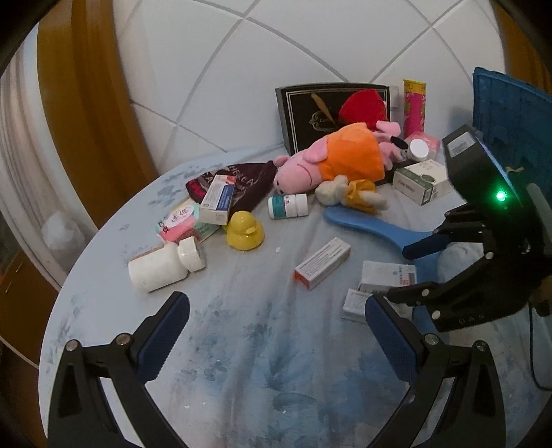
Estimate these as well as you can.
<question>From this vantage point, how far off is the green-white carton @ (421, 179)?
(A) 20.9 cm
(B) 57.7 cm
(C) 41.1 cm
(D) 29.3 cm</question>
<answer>D</answer>
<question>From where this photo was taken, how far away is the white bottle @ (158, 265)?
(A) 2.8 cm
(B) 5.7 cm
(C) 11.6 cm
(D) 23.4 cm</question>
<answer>D</answer>
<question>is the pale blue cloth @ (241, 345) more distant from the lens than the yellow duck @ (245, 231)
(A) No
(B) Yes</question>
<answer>A</answer>
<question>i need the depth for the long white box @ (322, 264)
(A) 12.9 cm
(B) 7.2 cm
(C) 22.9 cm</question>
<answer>C</answer>
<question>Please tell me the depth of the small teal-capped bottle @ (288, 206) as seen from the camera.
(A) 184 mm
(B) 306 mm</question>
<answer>B</answer>
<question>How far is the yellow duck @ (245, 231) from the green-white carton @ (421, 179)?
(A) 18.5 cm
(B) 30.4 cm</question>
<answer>B</answer>
